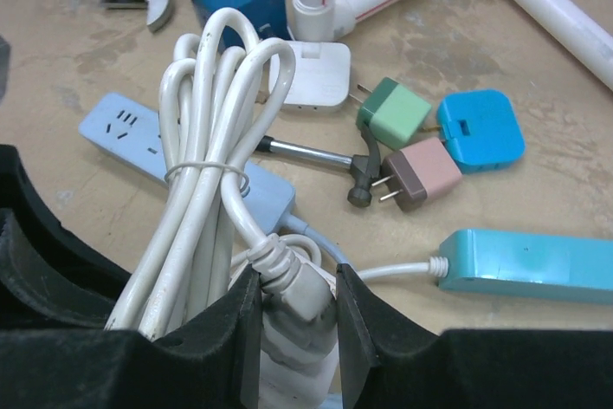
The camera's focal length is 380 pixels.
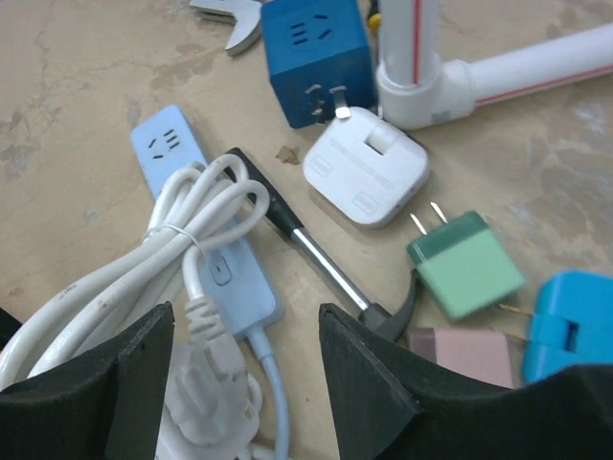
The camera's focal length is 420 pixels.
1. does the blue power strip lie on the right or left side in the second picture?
left
